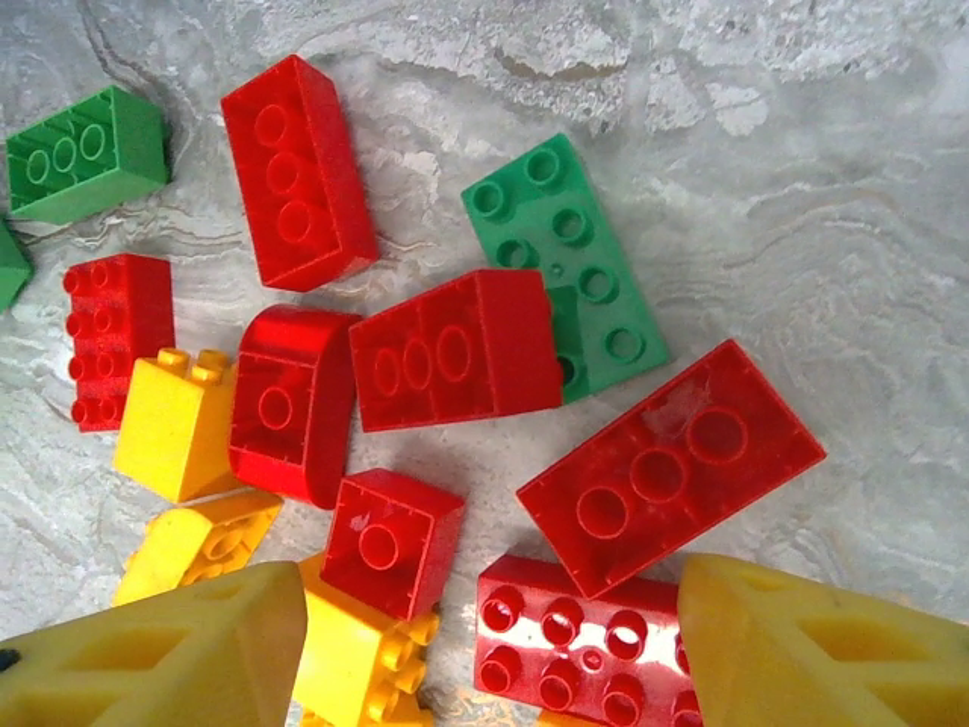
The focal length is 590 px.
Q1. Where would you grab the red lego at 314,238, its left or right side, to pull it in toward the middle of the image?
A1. right

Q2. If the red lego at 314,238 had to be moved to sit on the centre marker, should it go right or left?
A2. right

